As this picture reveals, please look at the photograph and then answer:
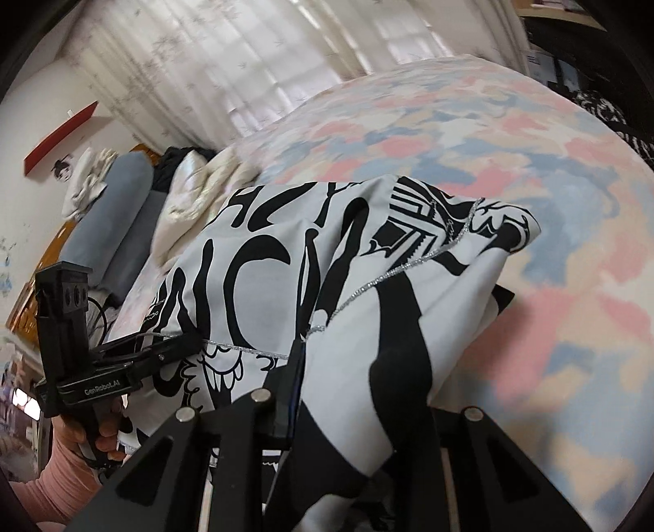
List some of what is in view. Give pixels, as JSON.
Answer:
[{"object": "garment", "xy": [261, 278]}]

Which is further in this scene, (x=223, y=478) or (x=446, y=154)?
(x=446, y=154)

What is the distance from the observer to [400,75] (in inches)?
26.86

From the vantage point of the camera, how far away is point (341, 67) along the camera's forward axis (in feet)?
3.070

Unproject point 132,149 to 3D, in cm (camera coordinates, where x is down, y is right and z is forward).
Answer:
(-92.4, -140.0, 121.5)

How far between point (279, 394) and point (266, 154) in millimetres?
802

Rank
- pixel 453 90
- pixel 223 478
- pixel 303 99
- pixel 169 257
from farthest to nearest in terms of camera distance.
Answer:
pixel 303 99 → pixel 169 257 → pixel 453 90 → pixel 223 478

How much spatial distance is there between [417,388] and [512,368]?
0.436ft

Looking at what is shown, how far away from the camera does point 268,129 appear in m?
1.033

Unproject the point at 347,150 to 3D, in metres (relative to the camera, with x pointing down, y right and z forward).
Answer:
(-0.258, 0.043, 0.459)

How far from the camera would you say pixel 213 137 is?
1.259m

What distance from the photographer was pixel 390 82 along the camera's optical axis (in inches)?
26.00

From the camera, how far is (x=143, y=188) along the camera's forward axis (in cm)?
86.1

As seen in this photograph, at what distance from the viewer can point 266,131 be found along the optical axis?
1027 millimetres

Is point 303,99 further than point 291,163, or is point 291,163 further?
point 303,99

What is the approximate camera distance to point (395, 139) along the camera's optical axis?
402 mm

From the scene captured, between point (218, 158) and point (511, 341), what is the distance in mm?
703

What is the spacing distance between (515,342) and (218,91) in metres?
1.648
